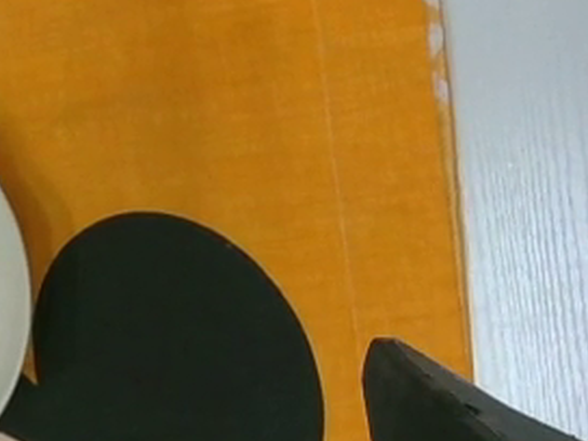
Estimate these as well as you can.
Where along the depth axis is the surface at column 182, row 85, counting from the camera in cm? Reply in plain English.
The picture puts the surface at column 182, row 85 at a depth of 38.6 centimeters.
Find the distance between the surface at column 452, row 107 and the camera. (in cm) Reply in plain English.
The surface at column 452, row 107 appears at a camera distance of 38.2 centimeters.
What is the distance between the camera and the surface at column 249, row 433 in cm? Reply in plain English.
The surface at column 249, row 433 appears at a camera distance of 39.5 centimeters.
